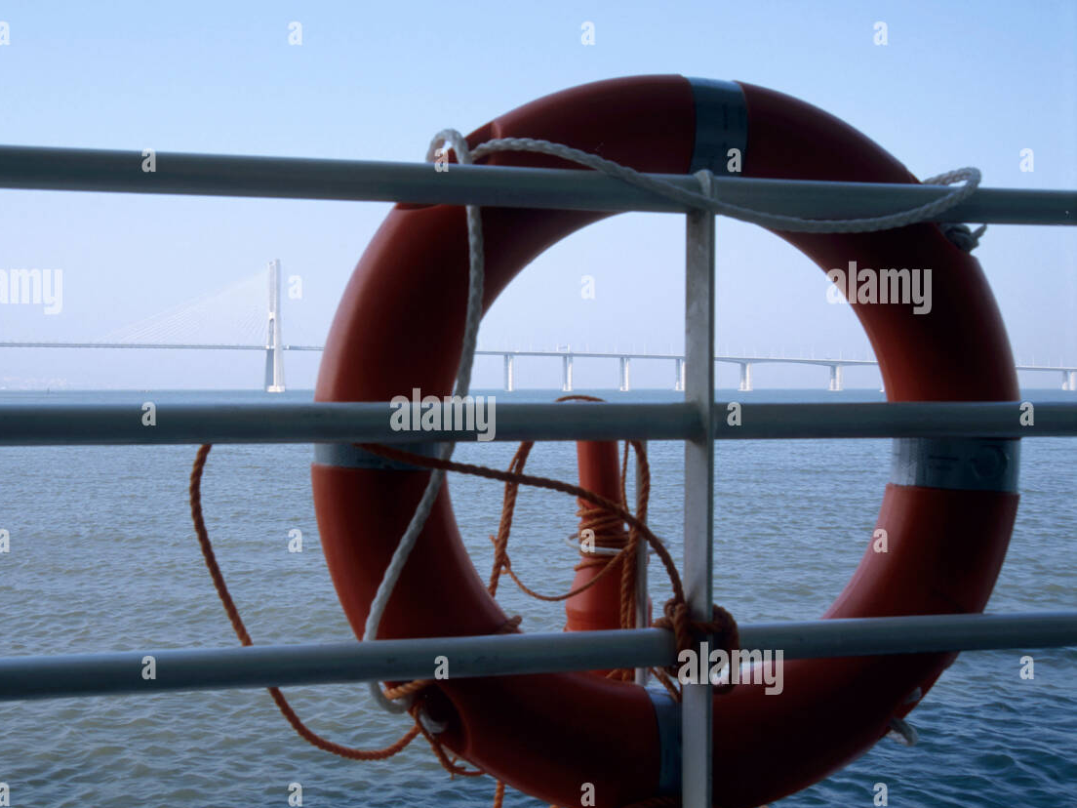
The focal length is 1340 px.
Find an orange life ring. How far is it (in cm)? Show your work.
Location: (915, 507)
Edge pixels: (636, 81), (717, 802)
Size in pixels = sqrt((717 - 636)^2 + (802 - 81)^2) = 726 px
Actual size: about 76.6 cm
Distance = focal length * actual size / size in pixels = 1340 * 76.6 / 726 = 141.4 cm
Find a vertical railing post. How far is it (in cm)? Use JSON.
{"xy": [697, 505], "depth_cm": 116.8}
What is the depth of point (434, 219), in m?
1.358
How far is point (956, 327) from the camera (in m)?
1.505
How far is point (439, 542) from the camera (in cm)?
134.9
